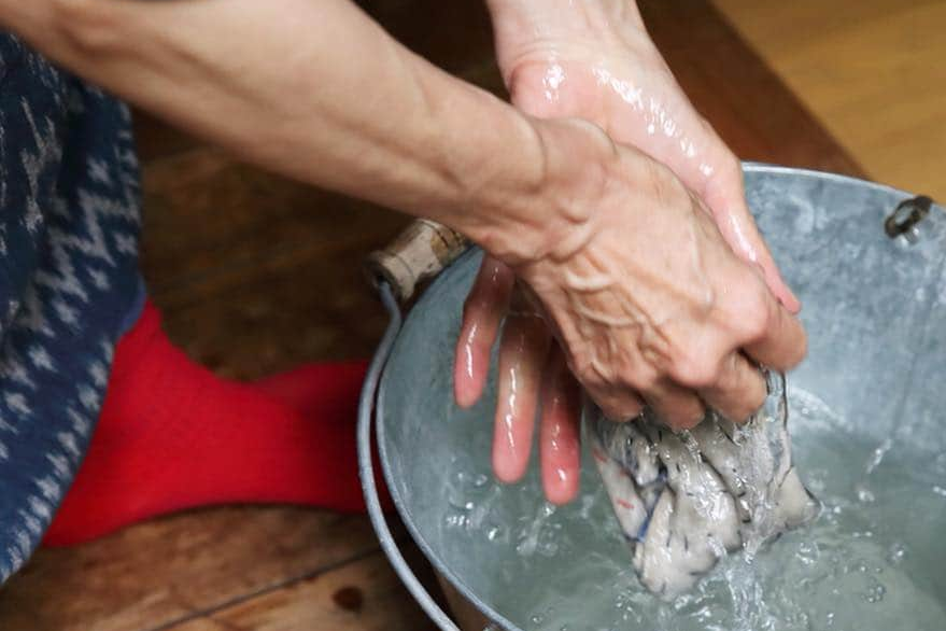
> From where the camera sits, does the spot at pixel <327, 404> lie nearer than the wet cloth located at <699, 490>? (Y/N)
N
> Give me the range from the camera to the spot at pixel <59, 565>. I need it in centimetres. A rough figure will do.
About 115 centimetres from the camera.
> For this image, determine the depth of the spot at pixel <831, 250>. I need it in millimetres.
Its depth is about 1029 millimetres.
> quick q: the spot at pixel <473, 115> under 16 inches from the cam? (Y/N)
N
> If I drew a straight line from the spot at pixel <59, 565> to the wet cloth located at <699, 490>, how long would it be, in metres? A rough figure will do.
The distance is about 0.36 metres.
